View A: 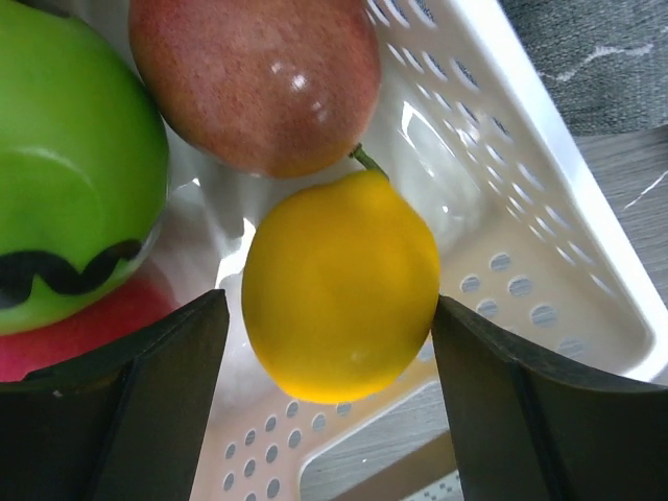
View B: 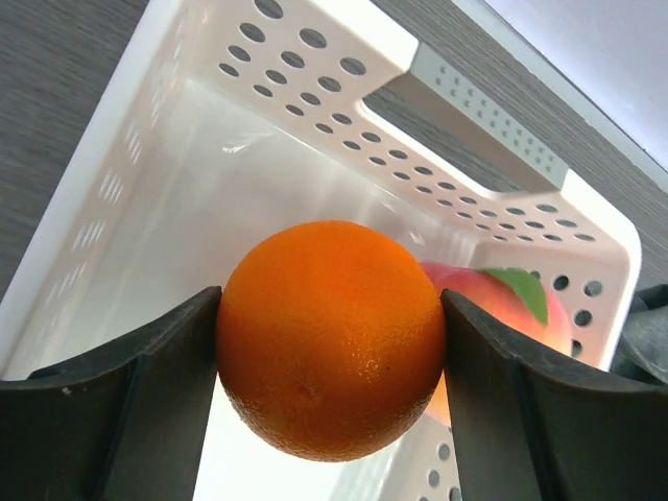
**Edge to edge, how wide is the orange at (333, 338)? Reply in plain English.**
6.7cm or so.

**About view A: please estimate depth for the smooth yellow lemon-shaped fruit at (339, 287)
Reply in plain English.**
Close to 11.0cm.

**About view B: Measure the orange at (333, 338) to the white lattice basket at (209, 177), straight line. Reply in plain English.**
10.2cm

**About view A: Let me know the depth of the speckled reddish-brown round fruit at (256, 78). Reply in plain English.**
Estimated at 8.6cm.

